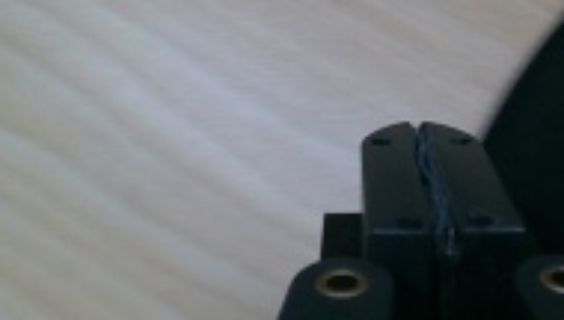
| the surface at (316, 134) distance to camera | 162 millimeters |
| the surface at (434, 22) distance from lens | 176 millimeters |
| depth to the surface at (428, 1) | 180 millimeters |
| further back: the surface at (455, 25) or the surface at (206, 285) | the surface at (455, 25) |
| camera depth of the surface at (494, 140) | 157 millimeters |
